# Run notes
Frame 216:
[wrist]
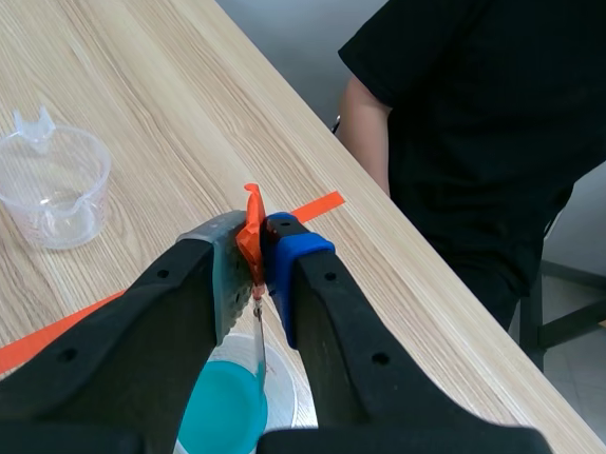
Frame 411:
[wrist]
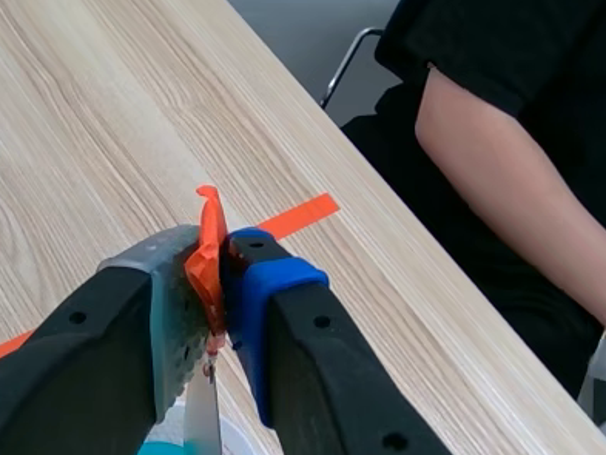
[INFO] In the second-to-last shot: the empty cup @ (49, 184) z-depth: 42.0 centimeters.
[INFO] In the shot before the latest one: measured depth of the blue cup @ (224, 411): 34.9 centimeters.
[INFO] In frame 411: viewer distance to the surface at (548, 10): 53.7 centimeters.
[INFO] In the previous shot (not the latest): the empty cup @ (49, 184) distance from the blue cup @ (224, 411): 28.9 centimeters.
